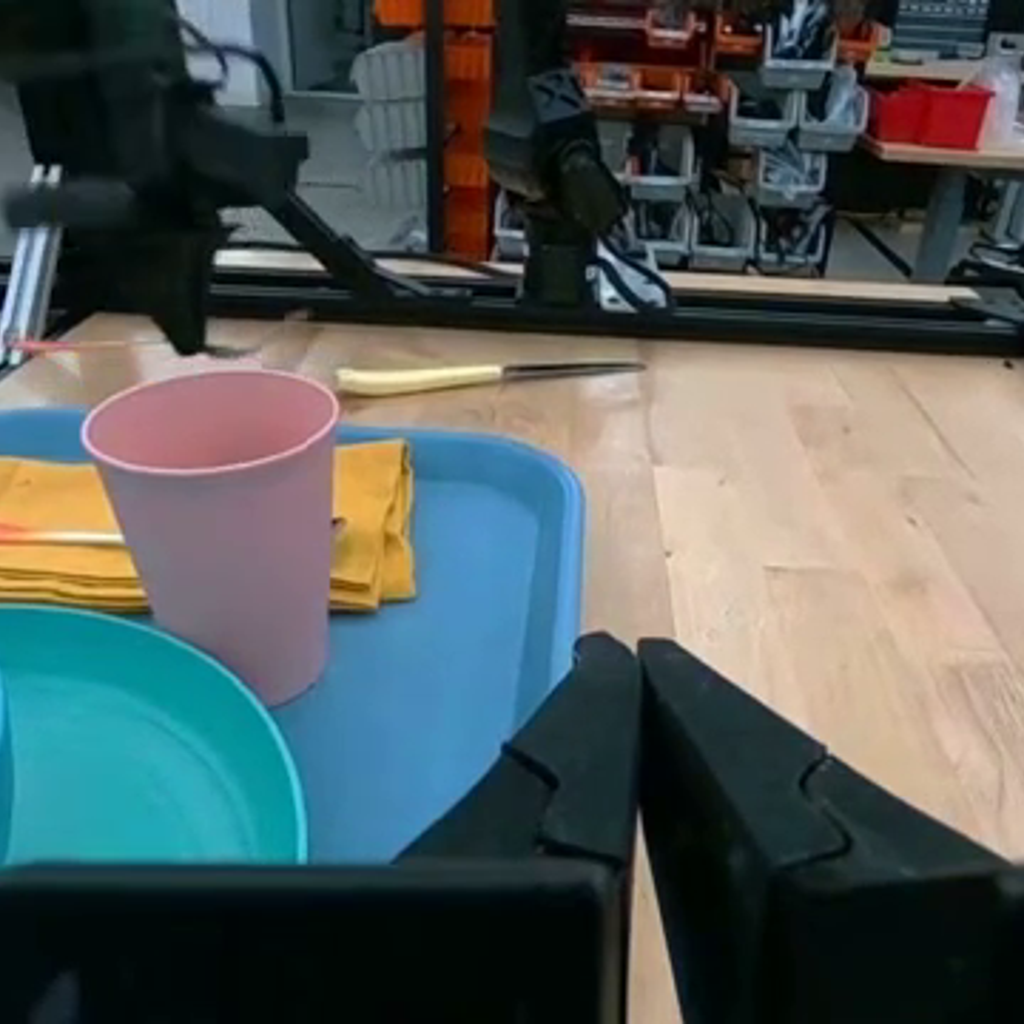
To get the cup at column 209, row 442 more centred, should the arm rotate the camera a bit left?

Yes

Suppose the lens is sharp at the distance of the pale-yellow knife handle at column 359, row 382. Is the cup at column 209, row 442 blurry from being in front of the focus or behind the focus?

In front of the focus

